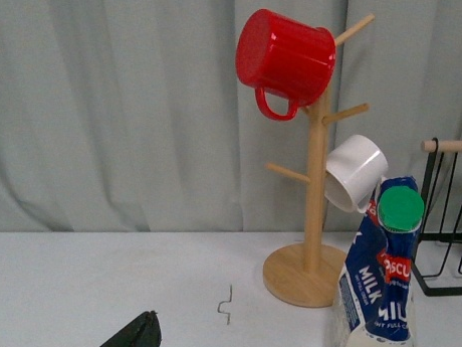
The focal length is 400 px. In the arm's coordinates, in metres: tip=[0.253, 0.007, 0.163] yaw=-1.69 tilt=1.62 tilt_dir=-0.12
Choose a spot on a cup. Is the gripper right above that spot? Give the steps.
Cup: at (284, 58)
Where the gripper would land: below the image
Gap right in the image ≈ -0.003 m
Gap up in the image ≈ 0.290 m
Image right, in the arm's axes = (cos(yaw), sin(yaw)) = (cos(-1.69), sin(-1.69)) = (-0.119, -0.993)
Image up, in the arm's axes = (-sin(yaw), cos(yaw)) = (0.993, -0.119)
Move = gap right · image right + gap up · image up = -0.003 · (-0.119, -0.993) + 0.290 · (0.993, -0.119) = (0.288, -0.032) m
Goal = tip + move = (0.253, 0.007) + (0.288, -0.032) = (0.541, -0.025) m
Length of the move = √(0.288² + (-0.032)²) = 0.290 m
Lined up (within 0.02 m)? 0.290 ≥ 0.02, so no
